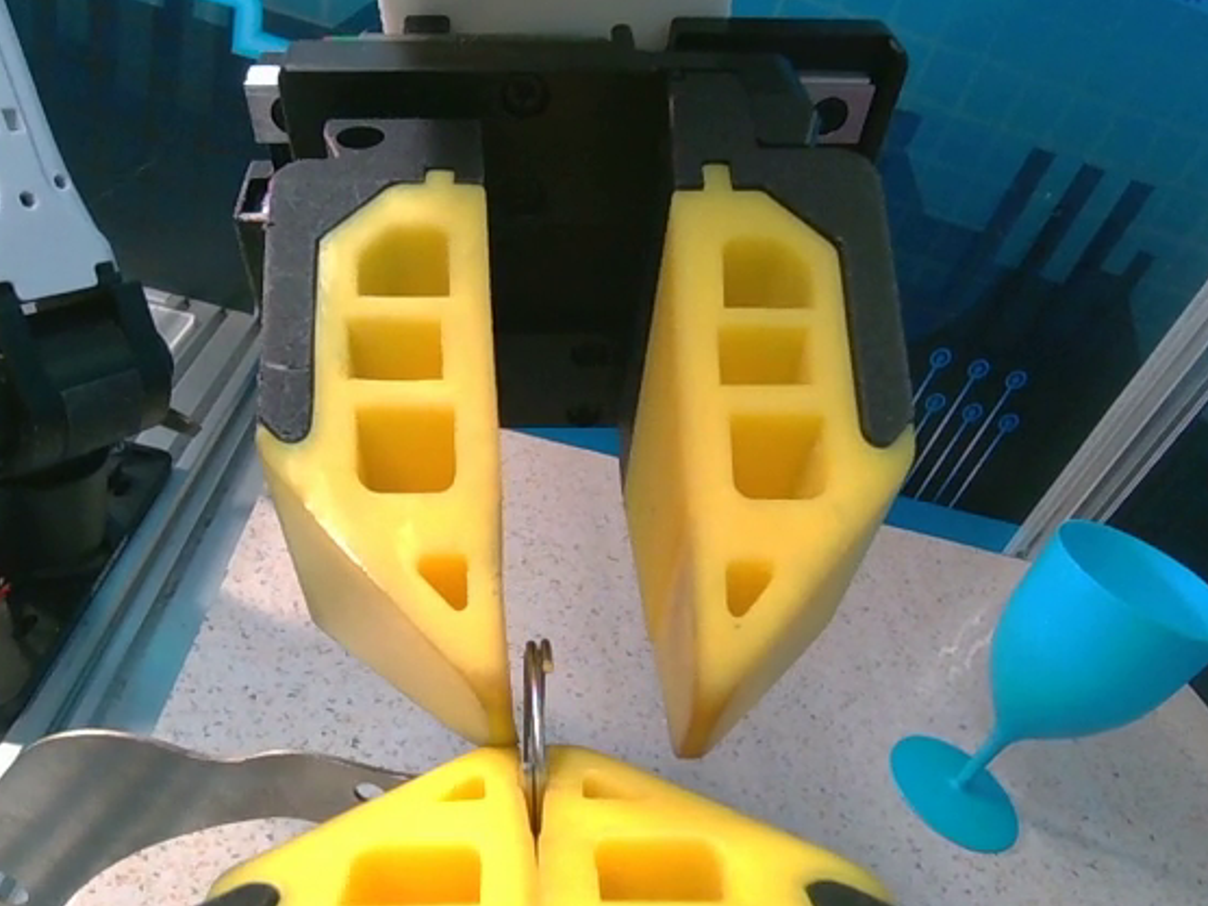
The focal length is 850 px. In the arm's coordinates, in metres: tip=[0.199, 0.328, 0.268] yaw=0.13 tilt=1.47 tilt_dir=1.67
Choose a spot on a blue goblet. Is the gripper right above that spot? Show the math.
Blue goblet: at (1098, 642)
Going straight down, the gripper lands: below the image
Gap right in the image ≈ 0.294 m
Gap up in the image ≈ 0.216 m
Image right, in the arm's axes = (cos(yaw), sin(yaw)) = (cos(0.13), sin(0.13)) = (0.992, 0.130)
Image up, in the arm's axes = (-sin(yaw), cos(yaw)) = (-0.130, 0.992)
Move = gap right × image right + gap up × image up = 0.294 × (0.992, 0.130) + 0.216 × (-0.130, 0.992) = (0.264, 0.252) m
Target = tip + move = (0.199, 0.328) + (0.264, 0.252) = (0.463, 0.580) m
Distance to move = √(0.264² + 0.252²) = 0.365 m
Lined up (within 0.02 m)? 0.365 ≥ 0.02, so no
